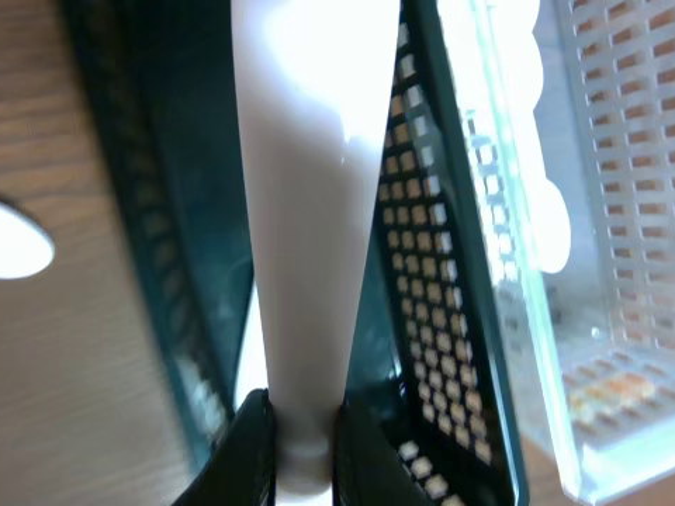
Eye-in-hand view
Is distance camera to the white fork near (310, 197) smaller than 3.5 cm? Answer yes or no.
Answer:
No
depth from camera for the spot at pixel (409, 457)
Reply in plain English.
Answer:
It's about 25.7 cm away.
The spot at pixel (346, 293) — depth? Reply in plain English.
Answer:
8.2 cm or so.
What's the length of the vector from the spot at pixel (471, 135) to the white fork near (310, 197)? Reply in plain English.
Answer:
Around 13.3 cm, point to point.
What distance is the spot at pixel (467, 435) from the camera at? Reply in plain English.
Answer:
Maybe 22.5 cm.
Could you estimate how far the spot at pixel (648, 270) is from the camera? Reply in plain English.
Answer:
About 28.0 cm.
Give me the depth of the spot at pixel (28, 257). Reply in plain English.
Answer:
Approximately 20.9 cm.
